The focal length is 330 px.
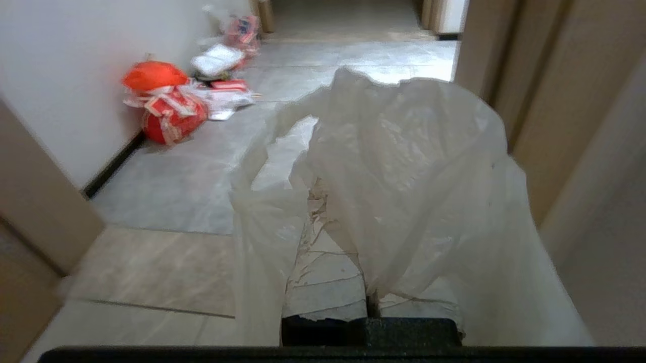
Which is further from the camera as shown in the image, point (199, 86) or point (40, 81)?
point (199, 86)

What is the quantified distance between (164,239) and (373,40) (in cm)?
173.7

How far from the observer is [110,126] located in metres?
1.24

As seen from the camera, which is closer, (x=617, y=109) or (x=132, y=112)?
(x=617, y=109)

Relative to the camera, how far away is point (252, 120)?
57.72 inches

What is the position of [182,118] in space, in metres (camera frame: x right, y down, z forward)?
(-0.581, -0.266, 1.337)

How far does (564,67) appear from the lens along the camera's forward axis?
294 millimetres

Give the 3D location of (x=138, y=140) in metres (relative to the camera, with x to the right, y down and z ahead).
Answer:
(-0.790, -0.184, 1.384)

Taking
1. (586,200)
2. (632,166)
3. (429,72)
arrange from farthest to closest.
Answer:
(429,72) → (586,200) → (632,166)

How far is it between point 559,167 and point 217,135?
1.27 metres

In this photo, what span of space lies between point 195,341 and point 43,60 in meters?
0.95

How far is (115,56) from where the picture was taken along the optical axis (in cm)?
124.7

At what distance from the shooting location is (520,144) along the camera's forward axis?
1.167 ft

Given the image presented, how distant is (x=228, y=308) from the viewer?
2.673ft

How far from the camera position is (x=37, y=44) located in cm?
96.6

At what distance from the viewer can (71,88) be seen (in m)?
1.08

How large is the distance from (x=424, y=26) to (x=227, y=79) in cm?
136.0
